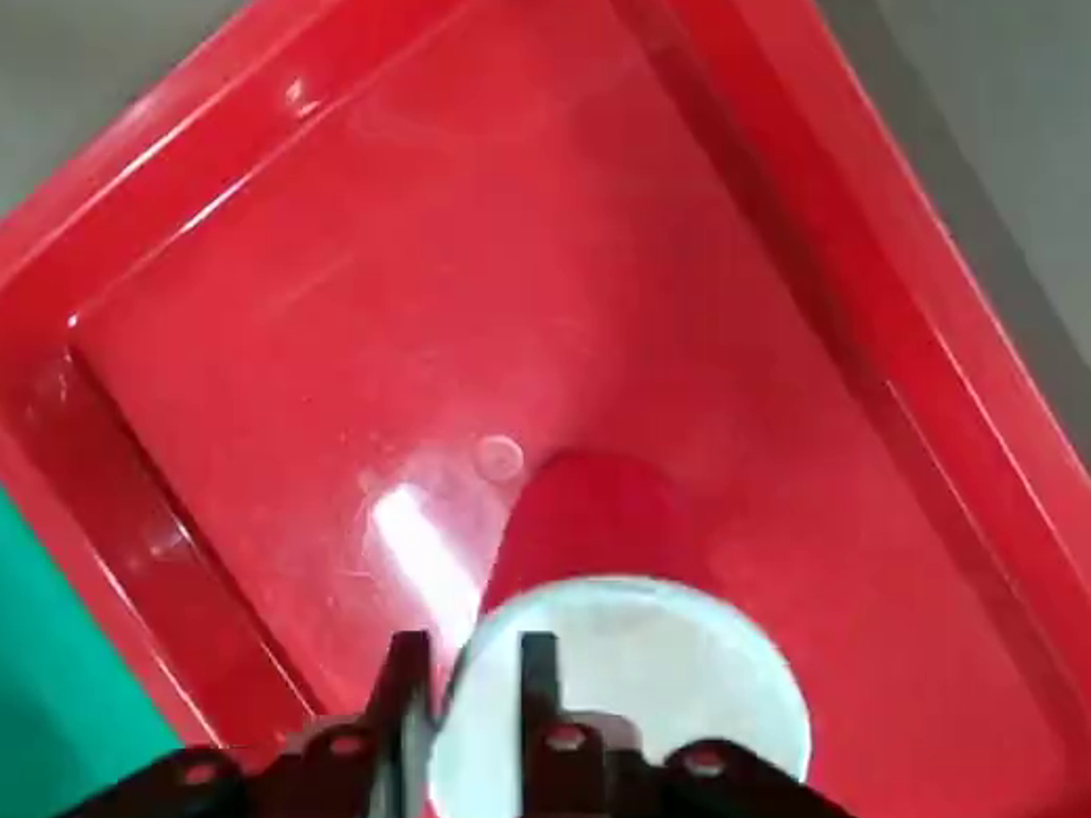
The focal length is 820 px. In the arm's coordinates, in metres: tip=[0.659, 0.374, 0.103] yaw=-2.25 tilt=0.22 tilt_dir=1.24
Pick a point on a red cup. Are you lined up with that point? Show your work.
Red cup: at (595, 610)
Spot straight below the gripper: (479, 667)
Error right in the picture ~ 0.023 m
Error up in the picture ~ 0.015 m
Picture right, in the arm's axes = (cos(yaw), sin(yaw)) = (cos(-2.25), sin(-2.25)) = (-0.628, -0.778)
Picture up, in the arm's axes = (-sin(yaw), cos(yaw)) = (0.778, -0.628)
Move = error right * picture right + error up * picture up = 0.023 * (-0.628, -0.778) + 0.015 * (0.778, -0.628) = (-0.003, -0.027) m
New position = tip + move = (0.659, 0.374) + (-0.003, -0.027) = (0.656, 0.347) m
Distance to move = sqrt((-0.003)**2 + (-0.027)**2) = 0.027 m
Lined up (within 0.02 m)? 0.027 >= 0.02, so no
